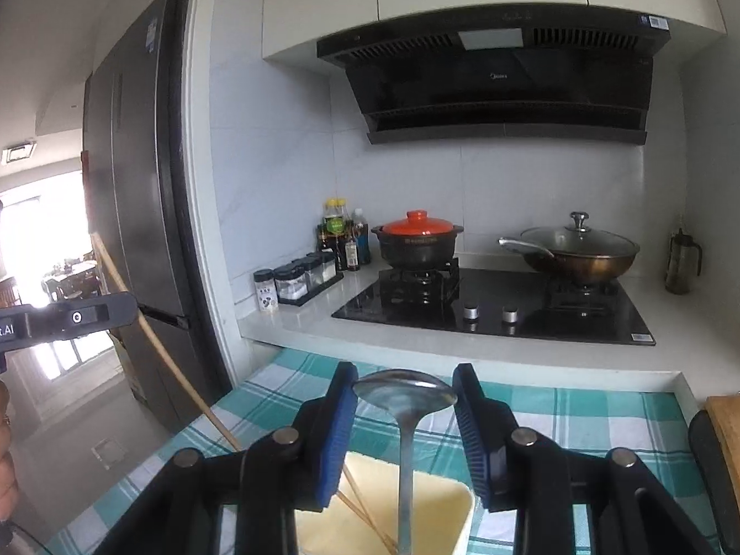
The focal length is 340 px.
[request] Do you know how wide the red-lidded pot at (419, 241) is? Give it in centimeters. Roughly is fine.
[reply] Probably around 20 centimeters.
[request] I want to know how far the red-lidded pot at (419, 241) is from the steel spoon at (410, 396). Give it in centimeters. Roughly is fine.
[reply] roughly 74 centimeters
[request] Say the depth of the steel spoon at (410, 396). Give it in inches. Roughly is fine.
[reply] Depth: 4 inches.
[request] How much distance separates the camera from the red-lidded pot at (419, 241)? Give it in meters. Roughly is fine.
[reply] Close to 0.84 meters.
